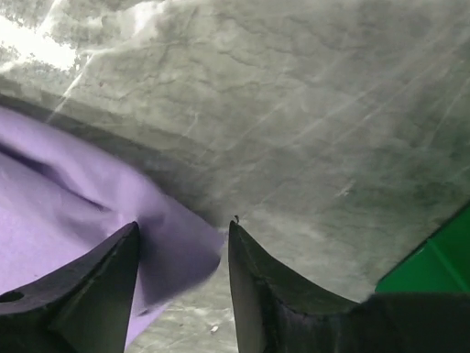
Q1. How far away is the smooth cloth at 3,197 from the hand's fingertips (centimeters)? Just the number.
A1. 8.4

